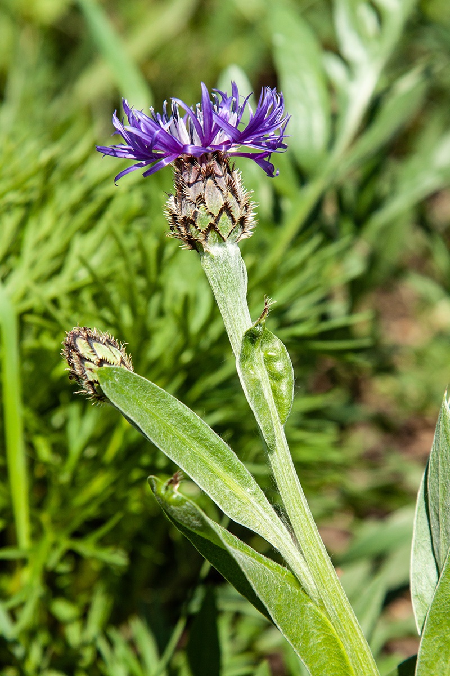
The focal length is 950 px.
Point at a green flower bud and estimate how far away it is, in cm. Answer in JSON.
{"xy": [208, 202], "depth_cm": 22.1}
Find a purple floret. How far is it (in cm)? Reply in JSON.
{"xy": [202, 131], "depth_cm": 22.5}
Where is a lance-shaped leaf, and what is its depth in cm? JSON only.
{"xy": [199, 457], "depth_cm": 21.4}
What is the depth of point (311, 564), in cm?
21.6
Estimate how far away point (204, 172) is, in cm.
22.5
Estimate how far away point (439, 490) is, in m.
0.225
